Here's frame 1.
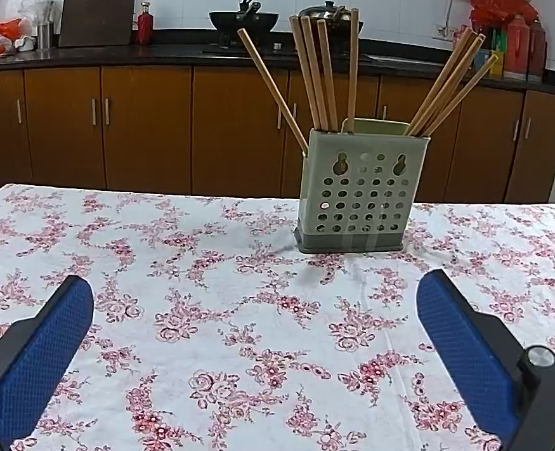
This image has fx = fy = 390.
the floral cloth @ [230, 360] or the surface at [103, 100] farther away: The surface at [103, 100]
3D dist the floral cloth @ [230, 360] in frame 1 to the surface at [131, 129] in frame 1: 138 centimeters
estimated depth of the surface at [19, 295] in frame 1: 31 centimeters
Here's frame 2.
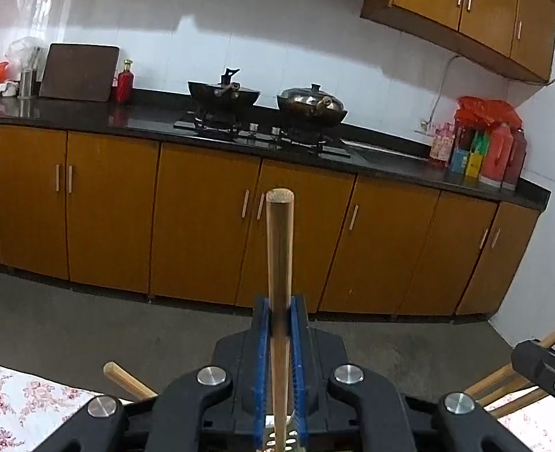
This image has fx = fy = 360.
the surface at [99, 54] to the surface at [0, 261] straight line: 112 centimeters
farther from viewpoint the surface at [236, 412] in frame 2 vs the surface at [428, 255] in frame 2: The surface at [428, 255] in frame 2
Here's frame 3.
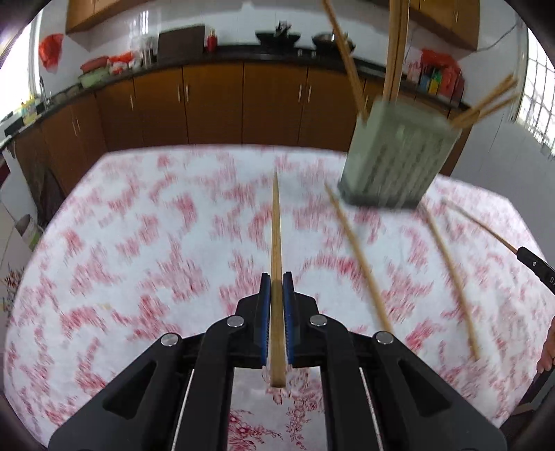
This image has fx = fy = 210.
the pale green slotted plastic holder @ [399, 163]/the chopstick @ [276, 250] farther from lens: The pale green slotted plastic holder
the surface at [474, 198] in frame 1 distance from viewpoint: 177 centimeters
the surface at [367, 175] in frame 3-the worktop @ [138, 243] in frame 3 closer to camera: The worktop @ [138, 243] in frame 3
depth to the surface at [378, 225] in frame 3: 25 centimeters
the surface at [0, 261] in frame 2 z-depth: 129 centimeters
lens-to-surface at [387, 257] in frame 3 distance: 21 centimeters
